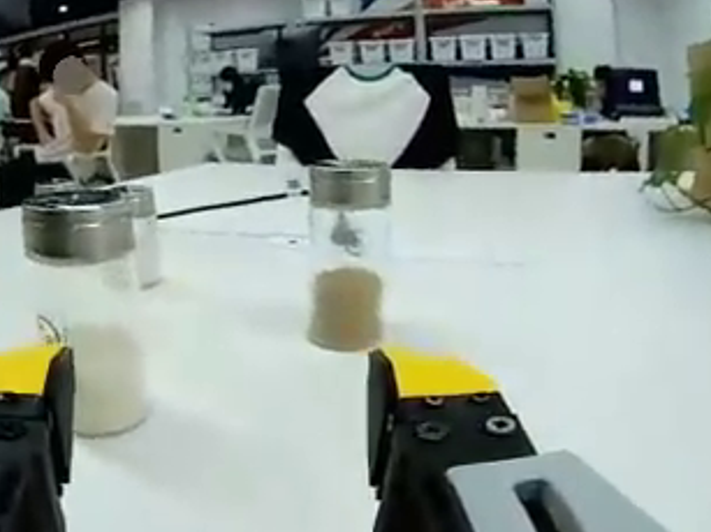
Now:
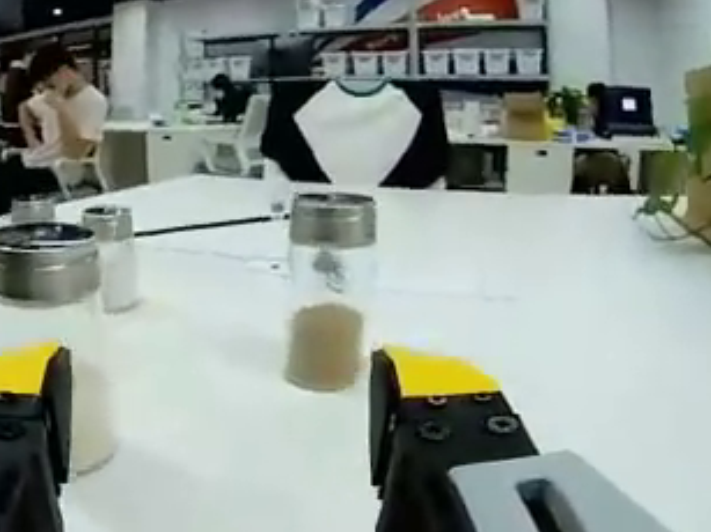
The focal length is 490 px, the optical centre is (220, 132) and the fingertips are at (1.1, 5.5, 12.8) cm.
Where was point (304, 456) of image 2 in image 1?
[329, 415]
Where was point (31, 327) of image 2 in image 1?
[66, 290]
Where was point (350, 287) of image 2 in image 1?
[368, 251]
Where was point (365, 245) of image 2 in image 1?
[381, 206]
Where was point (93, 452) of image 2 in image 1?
[125, 416]
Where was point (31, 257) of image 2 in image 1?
[68, 216]
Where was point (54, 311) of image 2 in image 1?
[92, 269]
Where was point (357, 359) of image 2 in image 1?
[377, 321]
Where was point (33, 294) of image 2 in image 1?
[71, 252]
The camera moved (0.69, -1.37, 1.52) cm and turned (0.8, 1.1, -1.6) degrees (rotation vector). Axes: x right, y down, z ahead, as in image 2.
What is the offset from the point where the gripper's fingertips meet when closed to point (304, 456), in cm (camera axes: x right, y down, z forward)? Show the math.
Match in image 1: (329, 415)
Lens distortion: too large to triangulate
Estimated depth: about 20.8 cm
Right of the camera: about 4.3 cm
Down from the camera: about 16.6 cm
Offset = (right, down, depth) - fingertips = (4.3, 16.6, 20.8) - (1.1, 5.5, 12.8) = (3.2, 11.1, 8.0) cm
Would closing now pinch that exact spot? no
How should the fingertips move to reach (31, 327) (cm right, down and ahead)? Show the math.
Match in image 1: (66, 290)
Lens distortion: too large to triangulate
Estimated depth: about 18.0 cm
Right of the camera: about -7.8 cm
Down from the camera: about 8.1 cm
Offset = (right, down, depth) - fingertips = (-7.8, 8.1, 18.0) - (1.1, 5.5, 12.8) = (-8.9, 2.6, 5.2) cm
Would closing now pinch that exact spot? no
